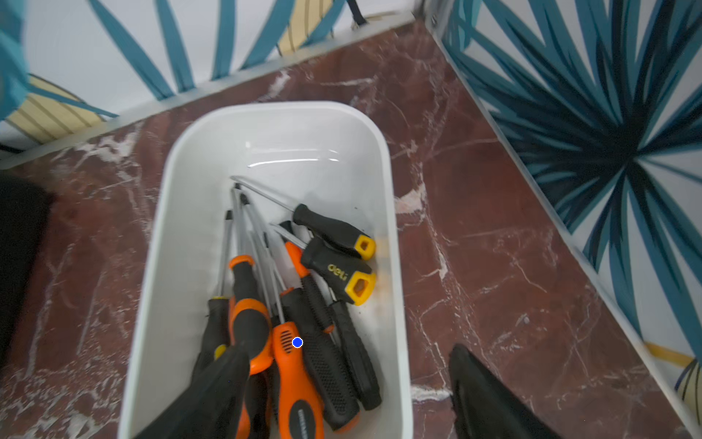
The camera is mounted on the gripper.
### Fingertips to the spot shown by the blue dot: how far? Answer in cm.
9 centimetres

